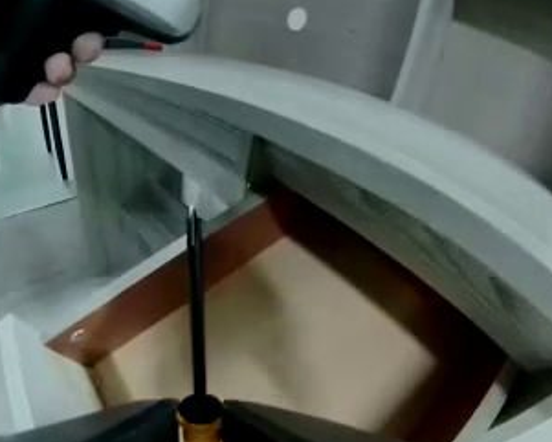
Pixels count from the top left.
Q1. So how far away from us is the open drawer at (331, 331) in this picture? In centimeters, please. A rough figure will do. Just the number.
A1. 19

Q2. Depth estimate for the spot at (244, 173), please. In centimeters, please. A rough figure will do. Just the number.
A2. 19

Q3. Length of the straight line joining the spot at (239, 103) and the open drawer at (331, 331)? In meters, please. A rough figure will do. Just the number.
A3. 0.16

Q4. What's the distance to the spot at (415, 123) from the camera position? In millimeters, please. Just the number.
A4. 245

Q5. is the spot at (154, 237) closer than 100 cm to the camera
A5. yes

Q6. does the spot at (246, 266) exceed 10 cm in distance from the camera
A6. yes

